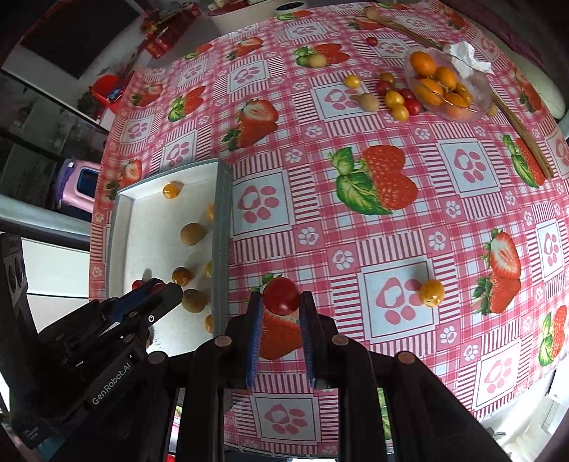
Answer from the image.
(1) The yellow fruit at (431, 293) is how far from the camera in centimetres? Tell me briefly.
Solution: About 15.4cm from the camera.
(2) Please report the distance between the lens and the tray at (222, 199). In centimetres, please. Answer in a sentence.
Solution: The tray at (222, 199) sits about 23.0cm away.
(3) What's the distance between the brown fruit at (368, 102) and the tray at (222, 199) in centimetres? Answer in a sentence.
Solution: It's about 20.1cm.
